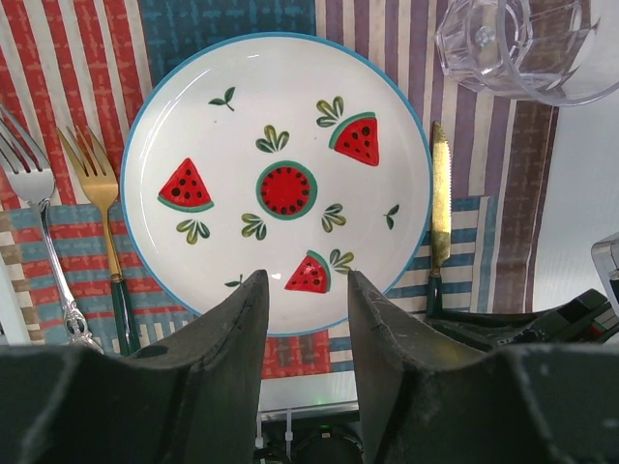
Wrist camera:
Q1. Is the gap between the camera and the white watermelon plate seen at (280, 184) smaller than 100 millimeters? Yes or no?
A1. no

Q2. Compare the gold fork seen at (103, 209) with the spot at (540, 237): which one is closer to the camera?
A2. The gold fork seen at (103, 209) is closest.

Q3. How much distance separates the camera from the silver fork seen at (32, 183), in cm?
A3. Around 24.5 centimeters.

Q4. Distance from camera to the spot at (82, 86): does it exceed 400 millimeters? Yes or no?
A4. no

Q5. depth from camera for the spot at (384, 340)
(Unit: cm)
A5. It's 8.0 centimeters away.

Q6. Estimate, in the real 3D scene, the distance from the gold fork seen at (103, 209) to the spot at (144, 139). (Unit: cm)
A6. Roughly 6.3 centimeters.

